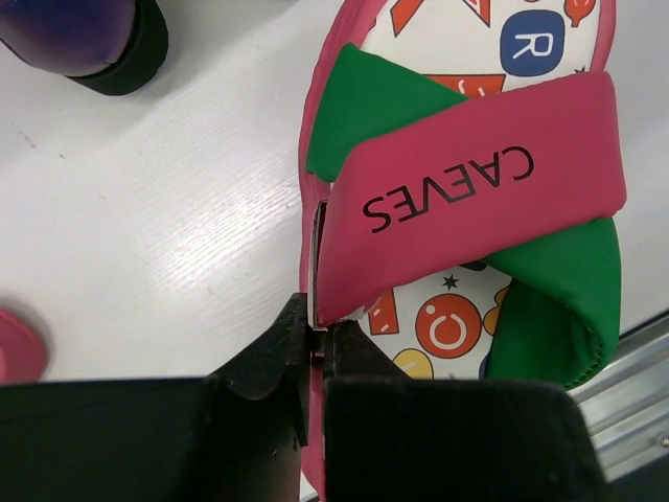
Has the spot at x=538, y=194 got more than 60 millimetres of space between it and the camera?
yes

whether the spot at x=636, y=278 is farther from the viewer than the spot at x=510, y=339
yes

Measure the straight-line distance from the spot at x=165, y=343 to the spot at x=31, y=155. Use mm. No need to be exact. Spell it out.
one hundred seventy-eight millimetres

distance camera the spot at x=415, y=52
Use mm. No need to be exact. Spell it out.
one hundred forty-four millimetres

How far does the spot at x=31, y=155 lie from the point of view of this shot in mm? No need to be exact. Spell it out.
three hundred twelve millimetres

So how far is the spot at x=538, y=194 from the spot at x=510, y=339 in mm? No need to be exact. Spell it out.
sixty-six millimetres

